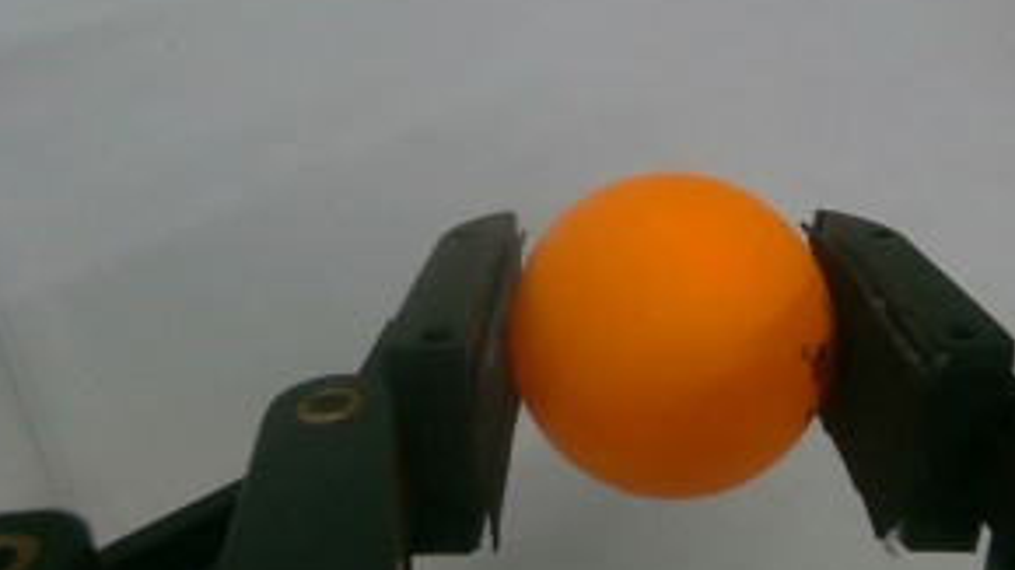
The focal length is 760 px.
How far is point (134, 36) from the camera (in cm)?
18.6
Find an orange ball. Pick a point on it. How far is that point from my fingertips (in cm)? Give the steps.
Where the fingertips would meet: at (656, 277), depth ≈ 11.4 cm
Orange ball: at (670, 319), depth ≈ 7.9 cm
Forward = object depth - fingertip depth = 7.9 - 11.4 = -3.5 cm
Right of the fingertips ≈ -0.1 cm
Down from the fingertips ≈ 0.2 cm
Straight-line distance = √(forward² + right² + down²) = √((-3.5)² + (-0.1)² + 0.2²) = 3.5 cm
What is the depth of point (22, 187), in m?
0.165
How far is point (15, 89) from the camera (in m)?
0.174
